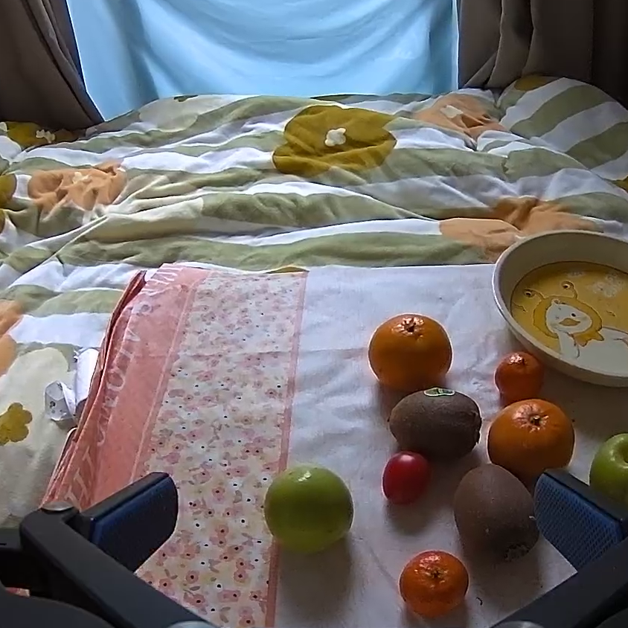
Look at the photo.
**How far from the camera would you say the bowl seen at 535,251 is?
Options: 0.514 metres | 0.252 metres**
0.514 metres

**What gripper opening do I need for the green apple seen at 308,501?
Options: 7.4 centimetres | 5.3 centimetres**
5.3 centimetres

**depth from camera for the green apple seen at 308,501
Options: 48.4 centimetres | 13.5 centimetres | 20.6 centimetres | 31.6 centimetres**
31.6 centimetres

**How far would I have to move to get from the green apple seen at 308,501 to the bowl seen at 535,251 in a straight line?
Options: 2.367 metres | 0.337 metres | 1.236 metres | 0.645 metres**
0.337 metres

